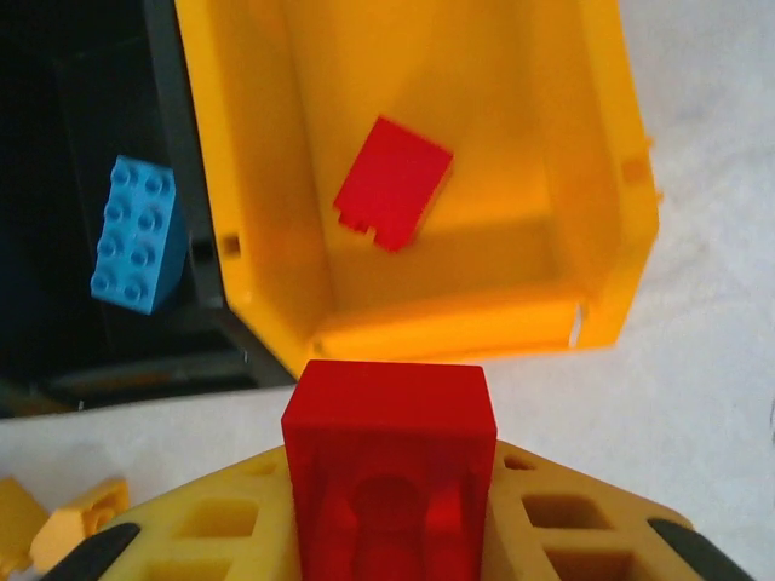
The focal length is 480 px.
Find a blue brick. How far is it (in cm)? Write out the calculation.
Location: (133, 236)
Edge pixels: (130, 309), (158, 165)
Span in pixels = sqrt((158 - 130)^2 + (309 - 165)^2) = 147 px
Physical span ≈ 6.5 cm
Depth = focal length * physical span / span in pixels = 480 * 6.5 / 147 = 21.2 cm
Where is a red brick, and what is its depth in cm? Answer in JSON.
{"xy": [390, 484], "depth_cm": 7.3}
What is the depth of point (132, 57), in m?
0.22
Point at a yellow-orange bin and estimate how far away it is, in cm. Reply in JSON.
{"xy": [600, 182], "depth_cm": 13.7}
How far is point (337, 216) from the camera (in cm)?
21.3
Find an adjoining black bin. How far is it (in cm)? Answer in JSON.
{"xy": [73, 97], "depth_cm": 22.8}
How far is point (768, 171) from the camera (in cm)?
18.5
